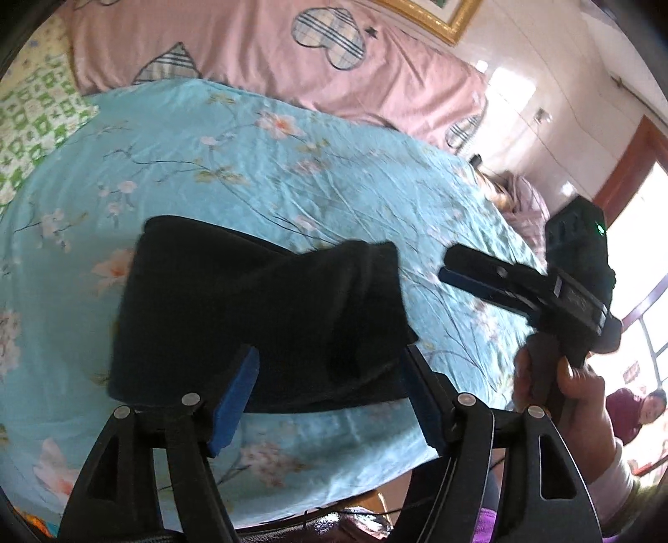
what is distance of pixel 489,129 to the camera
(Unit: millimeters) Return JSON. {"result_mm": 931}
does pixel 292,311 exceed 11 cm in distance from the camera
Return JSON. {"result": true}
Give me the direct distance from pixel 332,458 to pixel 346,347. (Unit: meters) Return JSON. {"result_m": 0.10}
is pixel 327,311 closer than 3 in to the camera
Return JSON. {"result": false}
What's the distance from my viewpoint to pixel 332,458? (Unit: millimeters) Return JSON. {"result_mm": 171}
